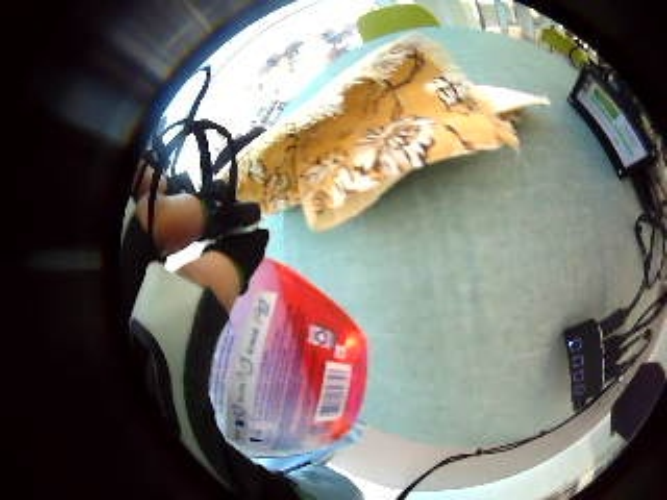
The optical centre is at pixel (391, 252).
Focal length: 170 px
In this image, the depth of point <280, 228> is roughly 252 mm.
Point <365, 148> is at a depth of 118 mm.
Seen from the camera, point <336, 190> lies at a depth of 123 mm.
In this image, the depth of point <367, 332> is roughly 181 mm.
As far as I can tell, point <415, 367> is 158 mm from the camera.
Measured from the camera, point <538, 282> is 113 mm away.
Point <280, 228> and point <407, 151> sit about 251 mm from each other.
Point <367, 332> lies at a distance from point <538, 282> of about 184 mm.
